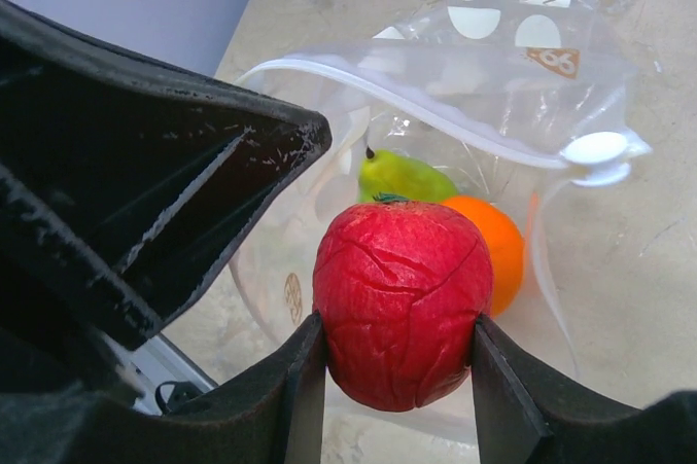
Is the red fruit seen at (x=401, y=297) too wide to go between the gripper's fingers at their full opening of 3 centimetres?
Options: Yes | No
Yes
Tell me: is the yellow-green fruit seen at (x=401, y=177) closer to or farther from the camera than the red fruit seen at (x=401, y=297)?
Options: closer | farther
farther
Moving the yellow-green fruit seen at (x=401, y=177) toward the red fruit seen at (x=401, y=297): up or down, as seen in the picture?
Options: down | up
down
